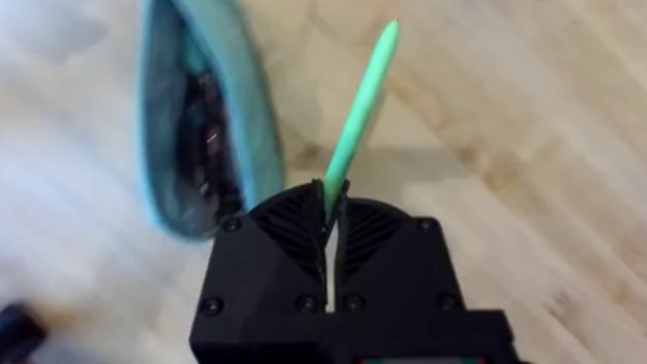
**Question:** How far is pixel (287, 279) from where the picture was taken?
**Answer:** 4.9 inches

**Question:** How far from the camera would you say pixel (428, 210) is?
**Answer:** 15.0 inches

**Question:** Say the depth of pixel (98, 232).
**Answer:** 14.8 inches

**Question:** So how far away from us is pixel (192, 44) in this picture?
**Answer:** 12.2 inches

**Question:** Verify: pixel (205, 35) has smaller depth from the camera than pixel (600, 55). Answer yes or no.
**Answer:** Yes

**Question:** What's the spatial distance between pixel (98, 232) and pixel (428, 210)?
**Answer:** 12.8 inches

**Question:** depth from camera for pixel (505, 306)
**Answer:** 15.3 inches

